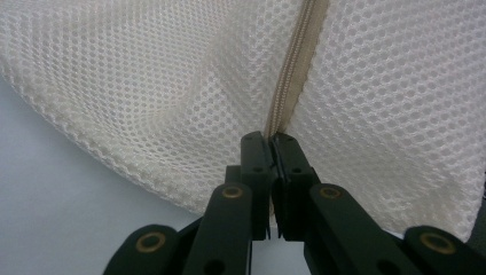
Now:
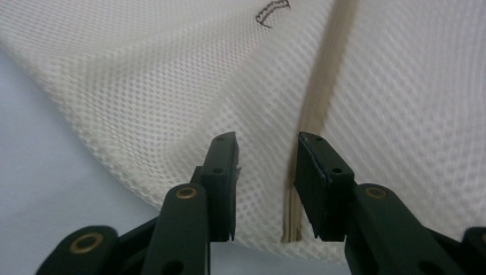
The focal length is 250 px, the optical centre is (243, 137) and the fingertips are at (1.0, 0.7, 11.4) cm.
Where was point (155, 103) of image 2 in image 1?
[122, 70]
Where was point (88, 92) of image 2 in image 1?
[39, 56]
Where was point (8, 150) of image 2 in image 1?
out of view
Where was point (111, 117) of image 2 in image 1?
[77, 87]
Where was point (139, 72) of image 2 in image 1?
[101, 34]
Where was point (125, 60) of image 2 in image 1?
[83, 19]
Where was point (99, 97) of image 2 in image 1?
[53, 63]
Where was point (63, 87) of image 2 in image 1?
[6, 48]
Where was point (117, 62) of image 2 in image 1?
[72, 22]
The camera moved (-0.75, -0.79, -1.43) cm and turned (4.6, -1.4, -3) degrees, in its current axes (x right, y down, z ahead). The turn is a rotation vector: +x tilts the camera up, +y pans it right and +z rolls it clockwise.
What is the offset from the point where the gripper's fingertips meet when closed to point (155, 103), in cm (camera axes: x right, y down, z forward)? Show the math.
Match in image 1: (122, 70)
Lens distortion: small
With the camera's turn undone = (122, 70) rotated by (-4.6, 1.4, 3) degrees = (135, 86)
Parallax in x = 135 − 155 = -20 px
Pixels from centre = 135 − 243 = -108 px
Depth = (focal length × move right − pixels from centre × move ahead) ÷ parallax = (250 × (-0.75) − (-108) × (-1.43)) ÷ (-20) = (-187.5 − 154.44) ÷ (-20) = -341.94 ÷ (-20) = 17.1 cm
Right of the camera = (x − centre x) × depth ÷ focal length = (155 − 243) × 17.1 ÷ 250 = -6.0 cm
Down from the camera = (y − centre y) × depth ÷ focal length = (103 − 137) × 17.1 ÷ 250 = -2.3 cm
Offset = (right, down, depth) − fingertips = (-6.0, -2.3, 17.1) − (1.0, 0.7, 11.4) = (-7.0, -3.0, 5.7) cm
Would closing now pinch that exact spot? no
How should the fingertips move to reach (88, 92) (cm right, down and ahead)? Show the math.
Match in image 1: (39, 56)
Lens distortion: small
With the camera's turn undone = (39, 56) rotated by (-4.6, 1.4, 3) degrees = (57, 69)
Parallax in x = 57 − 88 = -31 px
Pixels from centre = 57 − 243 = -186 px
Depth = (focal length × move right − pixels from centre × move ahead) ÷ parallax = (250 × (-0.75) − (-186) × (-1.43)) ÷ (-31) = (-187.5 − 265.98) ÷ (-31) = -453.48 ÷ (-31) = 14.6 cm
Right of the camera = (x − centre x) × depth ÷ focal length = (88 − 243) × 14.6 ÷ 250 = -9.1 cm
Down from the camera = (y − centre y) × depth ÷ focal length = (92 − 137) × 14.6 ÷ 250 = -2.6 cm
Offset = (right, down, depth) − fingertips = (-9.1, -2.6, 14.6) − (1.0, 0.7, 11.4) = (-10.1, -3.3, 3.2) cm
Would closing now pinch that exact spot? no
